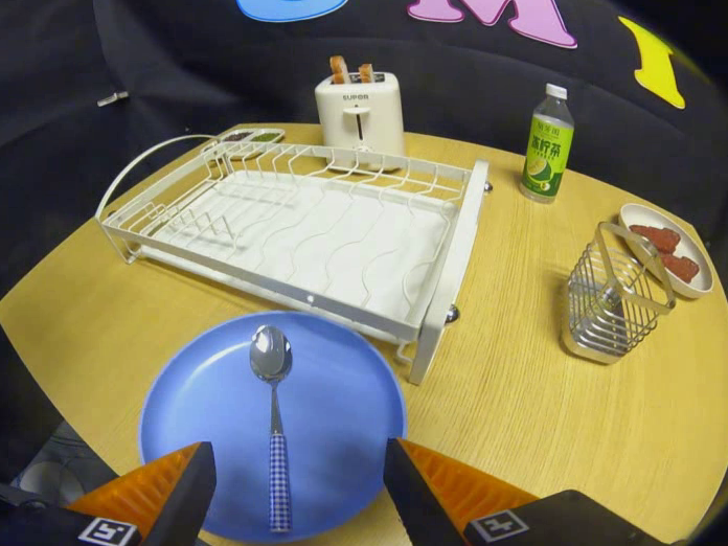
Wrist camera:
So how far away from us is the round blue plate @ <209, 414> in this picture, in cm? about 22.2 cm
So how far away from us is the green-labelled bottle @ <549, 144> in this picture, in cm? about 39.6 cm
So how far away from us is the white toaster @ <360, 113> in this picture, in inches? about 16.4 in
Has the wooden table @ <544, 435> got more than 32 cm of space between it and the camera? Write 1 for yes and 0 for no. 0
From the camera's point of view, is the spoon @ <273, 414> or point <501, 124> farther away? point <501, 124>
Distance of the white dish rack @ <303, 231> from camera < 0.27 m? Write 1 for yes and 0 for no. 0
